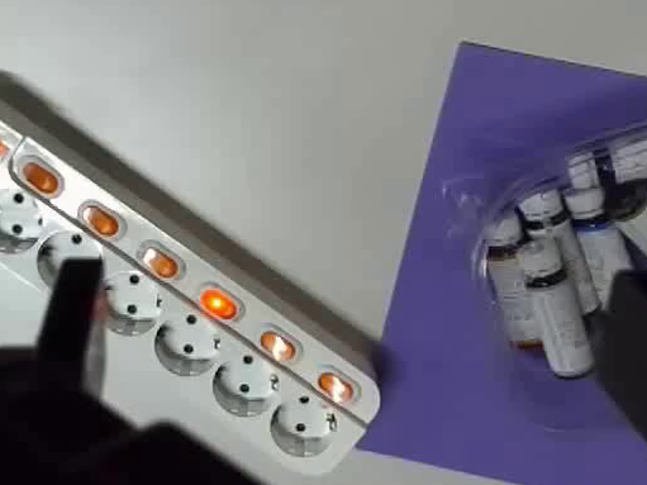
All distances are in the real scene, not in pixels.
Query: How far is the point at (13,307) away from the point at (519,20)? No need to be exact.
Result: 0.35 m
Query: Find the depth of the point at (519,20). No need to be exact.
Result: 0.54 m
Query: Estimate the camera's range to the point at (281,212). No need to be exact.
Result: 0.56 m
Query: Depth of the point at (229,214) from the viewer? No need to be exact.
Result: 0.56 m
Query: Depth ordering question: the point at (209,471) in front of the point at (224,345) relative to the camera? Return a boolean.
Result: true
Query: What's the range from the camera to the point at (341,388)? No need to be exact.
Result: 0.56 m
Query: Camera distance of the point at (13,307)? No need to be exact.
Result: 0.57 m
